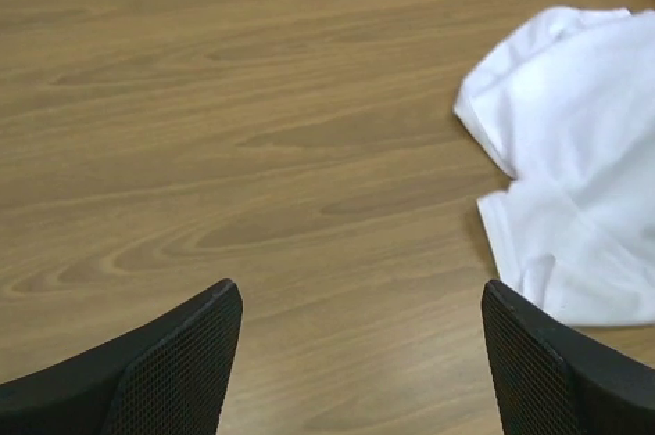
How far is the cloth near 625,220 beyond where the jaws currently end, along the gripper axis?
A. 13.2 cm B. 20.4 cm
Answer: B. 20.4 cm
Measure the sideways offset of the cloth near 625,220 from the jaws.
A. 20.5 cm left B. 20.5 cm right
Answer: B. 20.5 cm right
